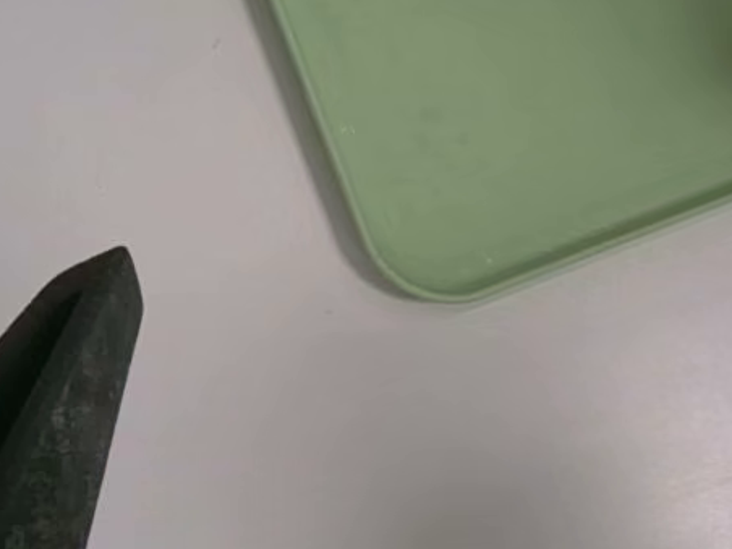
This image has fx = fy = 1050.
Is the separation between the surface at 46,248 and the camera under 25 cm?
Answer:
Nope.
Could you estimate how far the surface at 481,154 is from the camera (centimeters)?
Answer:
Around 39.4 cm.
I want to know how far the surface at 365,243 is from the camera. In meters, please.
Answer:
Around 0.380 m.
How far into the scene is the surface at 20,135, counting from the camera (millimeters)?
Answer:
Around 375 mm.
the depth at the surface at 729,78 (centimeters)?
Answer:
Around 41.1 cm.
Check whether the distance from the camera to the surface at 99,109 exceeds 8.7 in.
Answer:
Yep.
